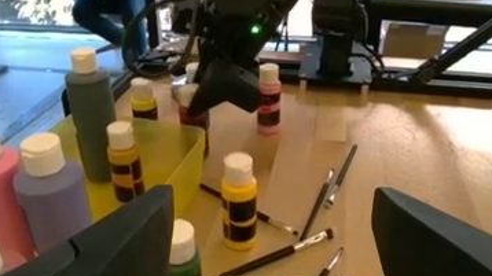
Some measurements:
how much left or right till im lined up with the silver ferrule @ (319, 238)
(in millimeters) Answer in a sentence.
The horizontal offset in the image from the tool tip to the silver ferrule @ (319, 238) is 80 mm to the right.

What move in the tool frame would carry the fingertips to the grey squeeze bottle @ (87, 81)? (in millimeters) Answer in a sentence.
In the end effector's own frame, reaching the grey squeeze bottle @ (87, 81) takes a move of 170 mm to the left, 64 mm down and 381 mm forward.

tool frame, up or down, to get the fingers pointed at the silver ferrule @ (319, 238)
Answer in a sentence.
In the gripper's own frame, the vertical direction toward the silver ferrule @ (319, 238) is down.

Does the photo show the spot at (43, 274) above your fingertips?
No.

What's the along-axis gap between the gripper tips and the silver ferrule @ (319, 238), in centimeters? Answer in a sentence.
The forward offset of the silver ferrule @ (319, 238) from the gripper's fingertips along the gripper's axis is 29.6 cm.

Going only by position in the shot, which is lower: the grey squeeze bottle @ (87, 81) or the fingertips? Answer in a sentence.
In the shot, the fingertips appear lower than the grey squeeze bottle @ (87, 81).

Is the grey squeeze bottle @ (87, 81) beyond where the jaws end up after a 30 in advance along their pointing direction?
No

